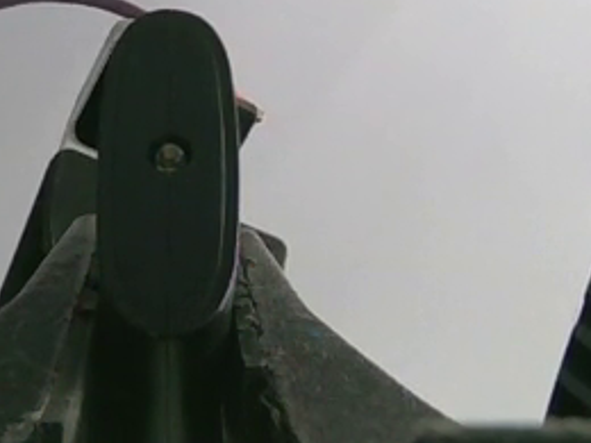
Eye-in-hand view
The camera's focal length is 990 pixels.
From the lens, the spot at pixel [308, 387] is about nine centimetres away.
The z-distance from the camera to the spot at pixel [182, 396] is eleven centimetres.
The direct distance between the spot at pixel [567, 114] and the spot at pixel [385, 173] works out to eighteen centimetres.
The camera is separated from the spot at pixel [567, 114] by ninety-three centimetres.
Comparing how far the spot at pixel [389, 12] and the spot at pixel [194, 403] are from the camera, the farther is the spot at pixel [389, 12].
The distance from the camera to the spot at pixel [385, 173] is ninety centimetres.
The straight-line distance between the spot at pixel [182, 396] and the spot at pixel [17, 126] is seventy-one centimetres.
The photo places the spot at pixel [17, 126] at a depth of seventy-eight centimetres.
